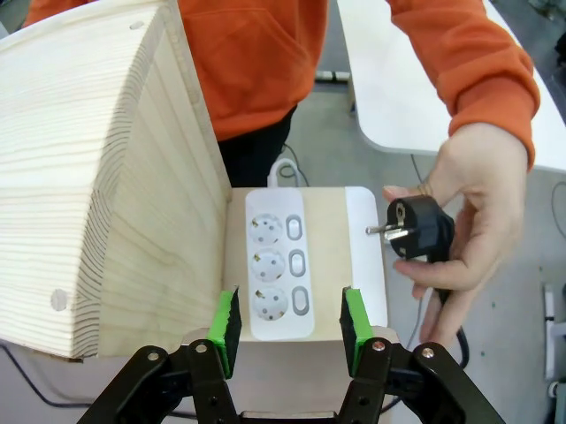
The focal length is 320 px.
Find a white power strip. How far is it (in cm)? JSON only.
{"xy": [281, 313], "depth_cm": 33.3}
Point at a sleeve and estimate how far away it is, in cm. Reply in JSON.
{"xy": [480, 72], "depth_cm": 19.1}
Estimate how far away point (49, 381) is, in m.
0.366
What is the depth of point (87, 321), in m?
0.098
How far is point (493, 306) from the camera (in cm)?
127.3
